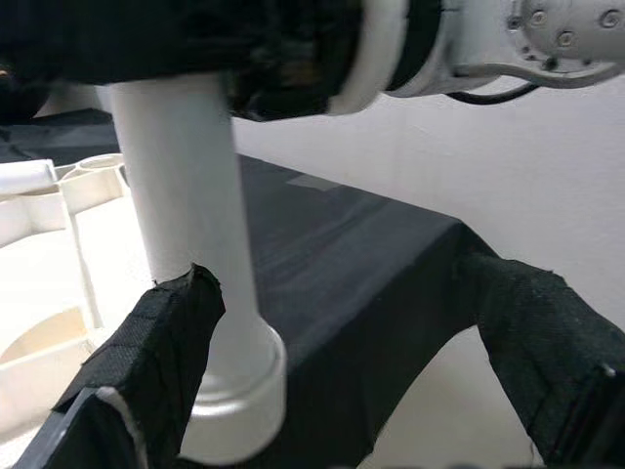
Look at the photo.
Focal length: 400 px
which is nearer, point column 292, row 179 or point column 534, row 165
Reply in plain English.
The closer one is point column 534, row 165.
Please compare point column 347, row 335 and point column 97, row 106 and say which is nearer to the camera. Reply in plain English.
That would be point column 347, row 335.
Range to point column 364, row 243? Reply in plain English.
It's 34.5 cm away.
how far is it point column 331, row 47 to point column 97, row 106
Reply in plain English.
roughly 89.5 cm
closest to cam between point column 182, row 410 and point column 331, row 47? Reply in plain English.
Should be point column 182, row 410.
